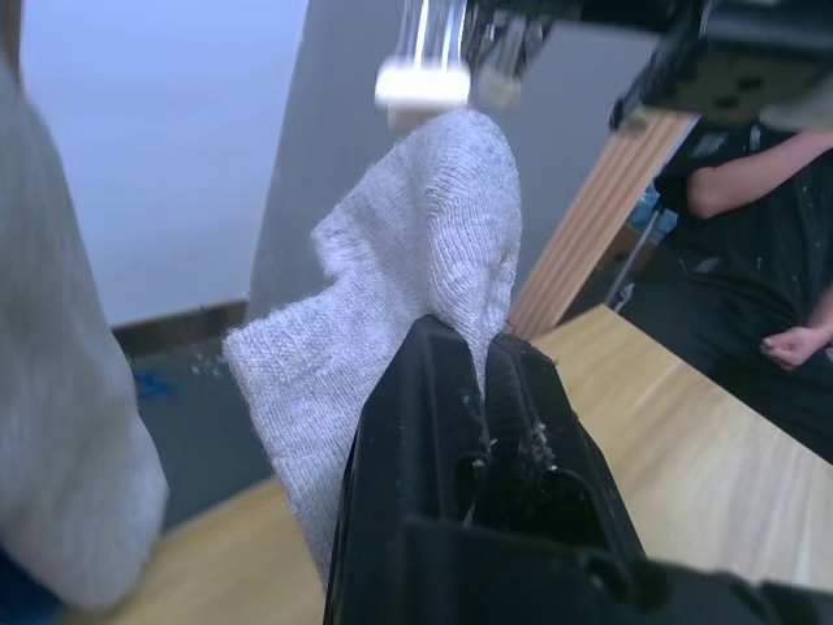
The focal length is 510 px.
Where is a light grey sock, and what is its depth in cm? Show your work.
Location: (421, 241)
Endpoints: (272, 462), (513, 163)
Apparent size = √((513 − 272)² + (462 − 163)²) = 384 px
Physical size ≈ 7.6 cm
Distance from the camera = focal length × physical size ÷ apparent size = 510 × 7.6 ÷ 384 = 10.1 cm
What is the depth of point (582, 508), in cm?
6.1
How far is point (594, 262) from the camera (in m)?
0.48
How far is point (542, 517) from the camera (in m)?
0.06
